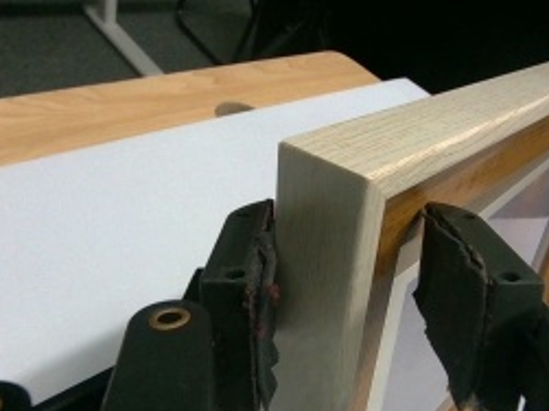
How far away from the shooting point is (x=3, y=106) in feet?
1.28

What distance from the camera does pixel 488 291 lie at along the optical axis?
71 mm

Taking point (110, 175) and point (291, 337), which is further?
point (110, 175)

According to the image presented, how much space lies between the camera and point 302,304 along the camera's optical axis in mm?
95

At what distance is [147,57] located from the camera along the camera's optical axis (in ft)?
5.54

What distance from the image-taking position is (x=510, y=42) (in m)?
1.12

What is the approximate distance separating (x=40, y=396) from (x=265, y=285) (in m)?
0.19

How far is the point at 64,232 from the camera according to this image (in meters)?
0.29

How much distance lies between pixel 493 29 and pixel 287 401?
126.1cm

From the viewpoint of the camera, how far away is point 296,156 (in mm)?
88

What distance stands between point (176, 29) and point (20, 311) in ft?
6.18

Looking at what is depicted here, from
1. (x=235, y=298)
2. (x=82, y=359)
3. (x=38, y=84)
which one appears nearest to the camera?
(x=235, y=298)

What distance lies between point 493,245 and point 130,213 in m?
0.27

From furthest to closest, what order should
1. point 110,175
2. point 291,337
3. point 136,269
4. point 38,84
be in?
point 38,84
point 110,175
point 136,269
point 291,337

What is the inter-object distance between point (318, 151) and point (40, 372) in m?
0.20

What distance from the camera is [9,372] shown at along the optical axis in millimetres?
224

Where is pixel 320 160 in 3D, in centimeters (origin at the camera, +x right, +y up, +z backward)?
(0.8, 0.8, -8.3)

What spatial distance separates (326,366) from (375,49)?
1.49 m

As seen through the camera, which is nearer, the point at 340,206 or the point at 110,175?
the point at 340,206

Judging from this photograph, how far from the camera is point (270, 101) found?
511 mm

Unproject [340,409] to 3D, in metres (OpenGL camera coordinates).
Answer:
(0.014, -0.043, -0.097)

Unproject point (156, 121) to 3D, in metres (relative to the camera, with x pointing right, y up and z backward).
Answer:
(-0.104, 0.074, -0.432)

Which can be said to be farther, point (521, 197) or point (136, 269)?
point (136, 269)
